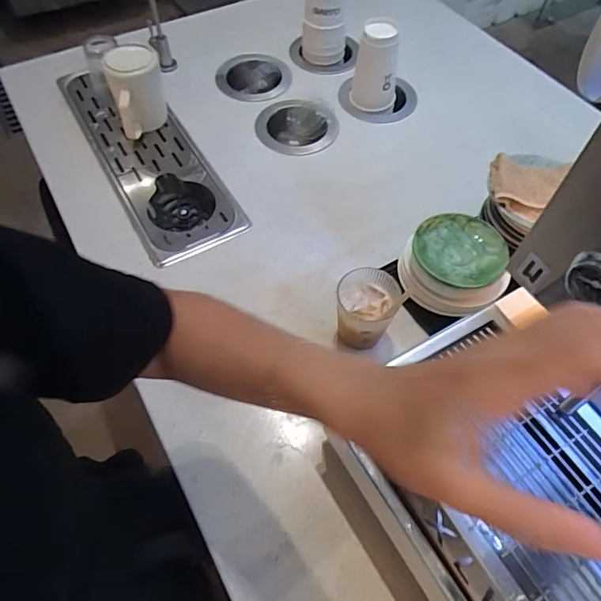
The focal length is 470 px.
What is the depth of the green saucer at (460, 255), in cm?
61.8
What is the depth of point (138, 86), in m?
0.77
